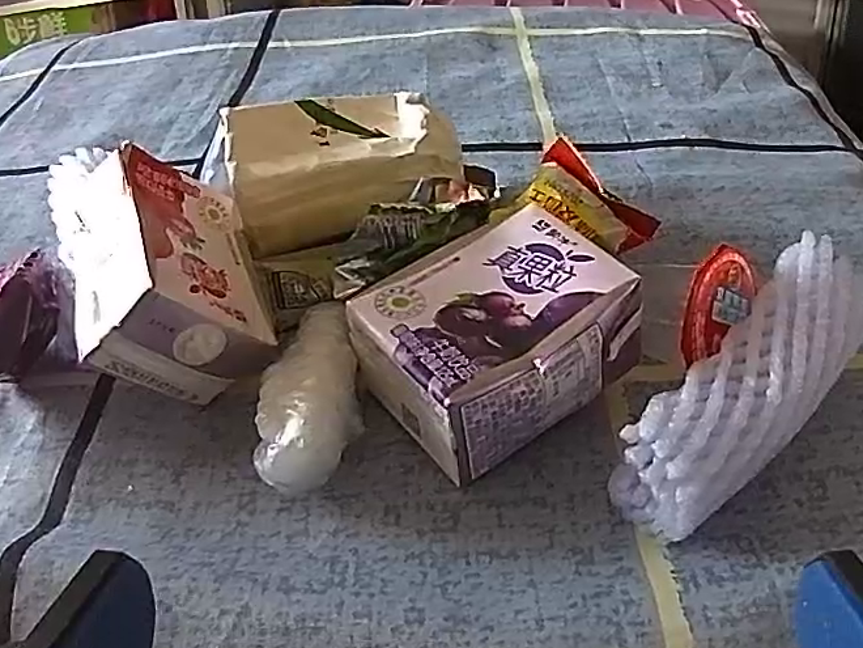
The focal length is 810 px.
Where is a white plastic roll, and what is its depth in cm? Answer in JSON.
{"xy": [305, 398], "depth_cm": 21.2}
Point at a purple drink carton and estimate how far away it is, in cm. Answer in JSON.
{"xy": [493, 352], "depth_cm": 21.3}
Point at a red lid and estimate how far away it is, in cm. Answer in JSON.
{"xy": [719, 299], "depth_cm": 23.5}
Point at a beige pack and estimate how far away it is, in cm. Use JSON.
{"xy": [338, 168], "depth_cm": 27.5}
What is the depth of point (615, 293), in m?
0.22
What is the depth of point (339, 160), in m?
0.28
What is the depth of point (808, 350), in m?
0.22
